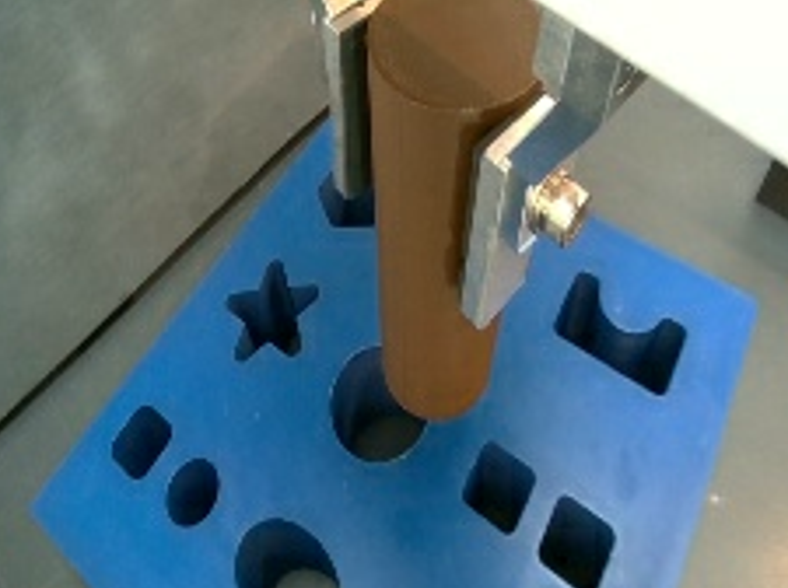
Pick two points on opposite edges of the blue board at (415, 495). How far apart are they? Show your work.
Real size ~ 23.7 cm
Opposite edges: (120, 393), (672, 584)
Apparent size = sqrt((672 - 120)**2 + (584 - 393)**2) = 584 px
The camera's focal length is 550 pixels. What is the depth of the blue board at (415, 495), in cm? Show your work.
Depth = focal length * real size / apparent size = 550 * 23.7 / 584 = 22.3 cm
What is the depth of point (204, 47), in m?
0.352
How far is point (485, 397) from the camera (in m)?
0.233
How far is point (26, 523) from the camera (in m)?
0.284
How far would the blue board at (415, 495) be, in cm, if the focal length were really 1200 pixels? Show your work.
Depth = focal length * real size / apparent size = 1200 * 23.7 / 584 = 48.7 cm
